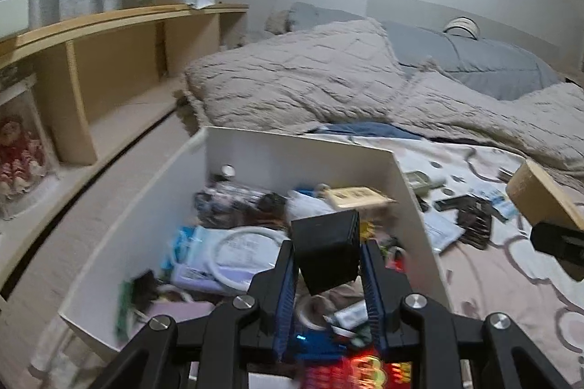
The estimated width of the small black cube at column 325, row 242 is 3 centimetres.
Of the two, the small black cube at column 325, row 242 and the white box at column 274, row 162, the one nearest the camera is the small black cube.
